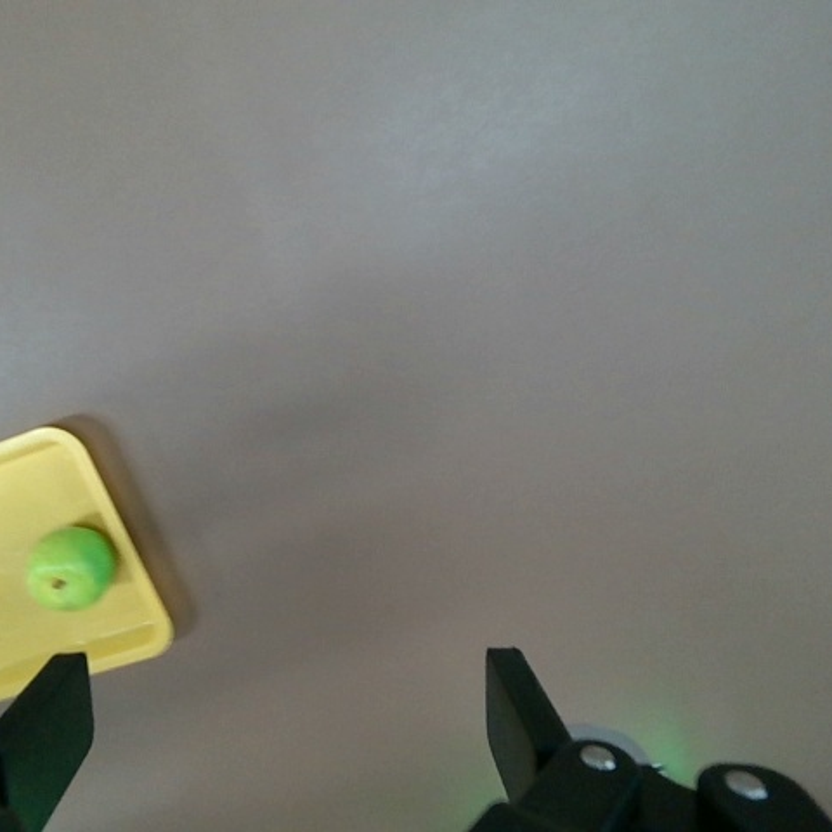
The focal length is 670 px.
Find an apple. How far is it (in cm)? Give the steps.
Pixel: (73, 562)
Opposite edges: (28, 568), (115, 568)
Size in the image = 115 - 28 = 87 px
Actual size ≈ 7.8 cm
Depth = focal length · actual size / size in the image = 670 · 7.8 / 87 = 60.1 cm
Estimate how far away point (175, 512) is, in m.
0.678
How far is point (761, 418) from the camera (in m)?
0.600
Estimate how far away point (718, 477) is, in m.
0.620
